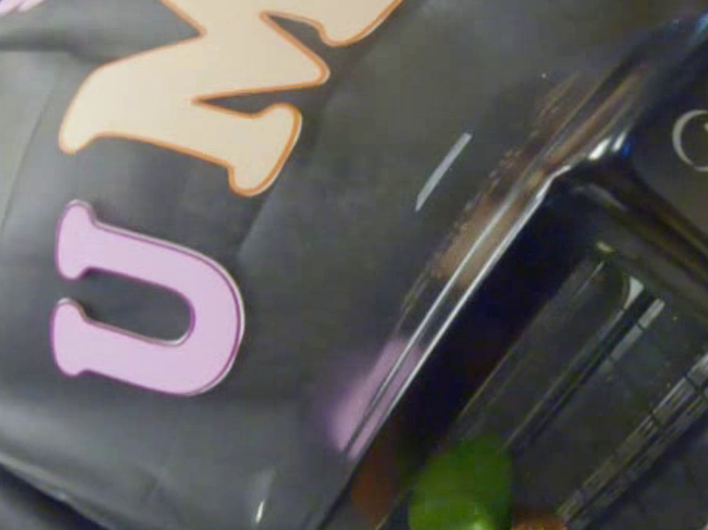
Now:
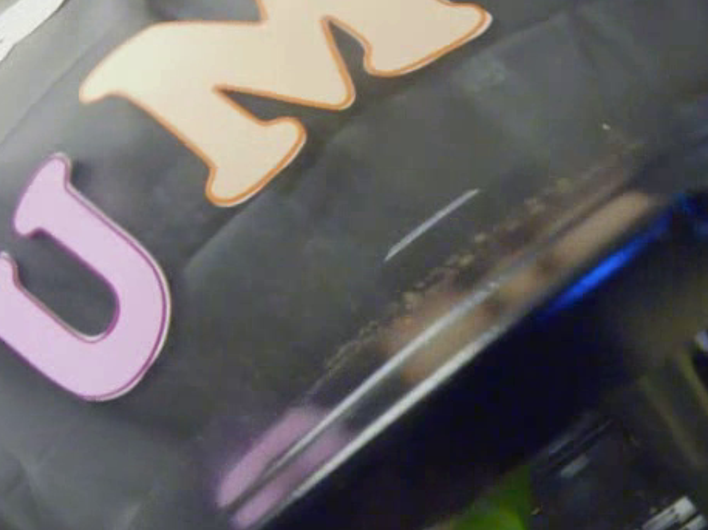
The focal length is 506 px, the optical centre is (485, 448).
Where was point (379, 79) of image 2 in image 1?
[343, 48]
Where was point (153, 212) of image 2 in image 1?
[188, 219]
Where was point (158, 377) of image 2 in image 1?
[249, 356]
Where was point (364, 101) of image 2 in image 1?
[339, 70]
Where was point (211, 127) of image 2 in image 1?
[207, 133]
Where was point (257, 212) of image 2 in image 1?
[285, 189]
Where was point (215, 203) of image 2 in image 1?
[244, 194]
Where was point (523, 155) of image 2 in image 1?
[507, 76]
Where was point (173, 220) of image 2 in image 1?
[211, 220]
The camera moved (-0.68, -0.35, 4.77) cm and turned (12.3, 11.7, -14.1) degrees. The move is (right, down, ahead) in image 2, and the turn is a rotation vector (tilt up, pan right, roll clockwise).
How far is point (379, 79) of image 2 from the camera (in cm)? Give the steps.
Match in image 1: (343, 48)
Lens distortion: too large to triangulate
Estimated depth ≈ 36.4 cm
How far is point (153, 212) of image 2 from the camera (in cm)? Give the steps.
Match in image 1: (188, 219)
Lens distortion: too large to triangulate
Estimated depth ≈ 39.4 cm
